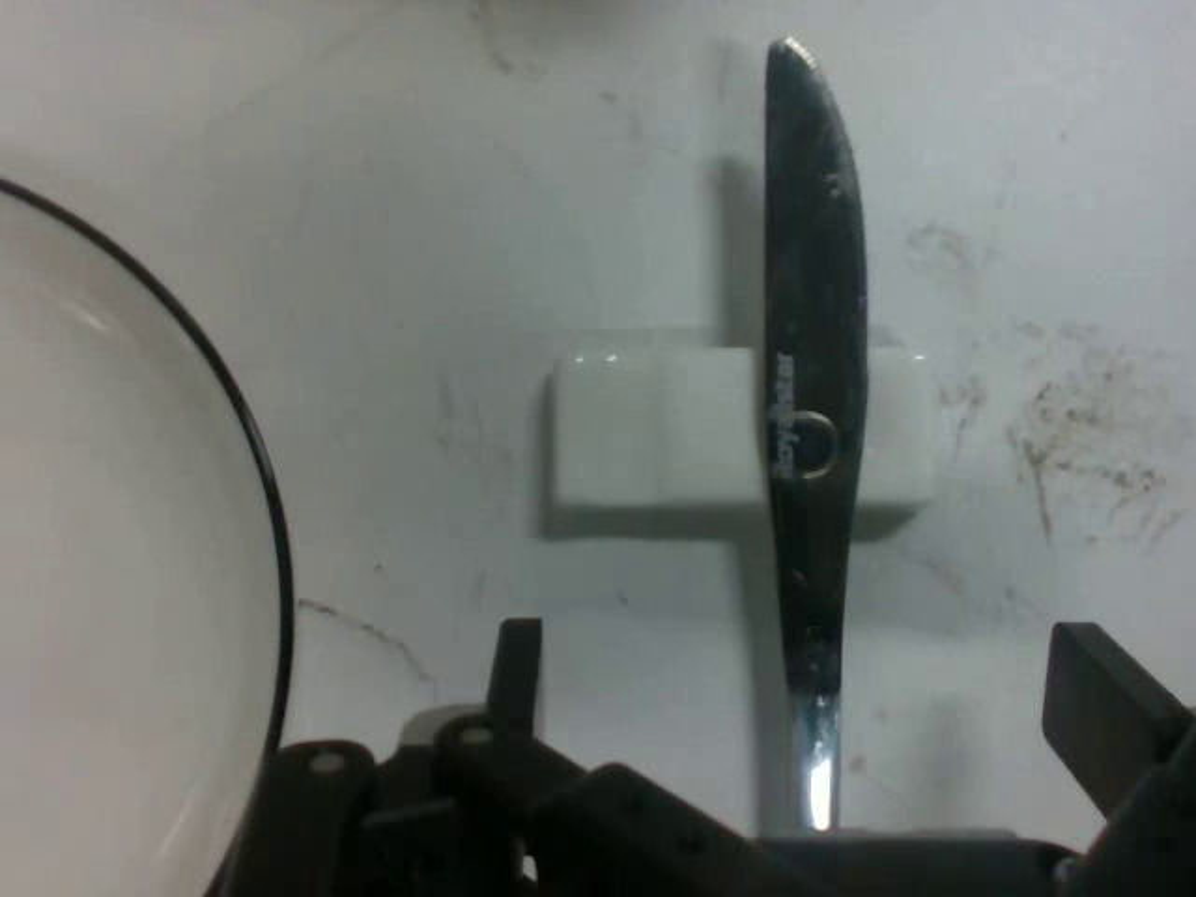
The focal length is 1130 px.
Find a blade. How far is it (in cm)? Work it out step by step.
Pixel: (815, 281)
Edges: (765, 434), (862, 434)
Size in the image = 862 − 765 = 97 px
Real size ≈ 1.7 cm
Distance from the camera = focal length × real size ÷ size in the image = 1130 × 1.7 ÷ 97 = 19.8 cm
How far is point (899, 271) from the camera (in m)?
0.226
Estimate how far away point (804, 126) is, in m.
0.198
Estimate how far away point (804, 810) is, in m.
0.209
